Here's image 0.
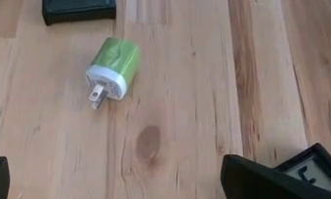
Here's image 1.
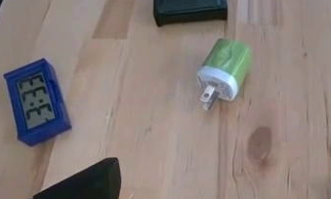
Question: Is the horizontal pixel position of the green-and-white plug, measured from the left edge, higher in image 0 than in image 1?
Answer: No.

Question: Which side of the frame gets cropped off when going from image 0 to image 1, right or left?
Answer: Right.

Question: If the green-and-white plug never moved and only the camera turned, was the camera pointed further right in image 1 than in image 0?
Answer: No.

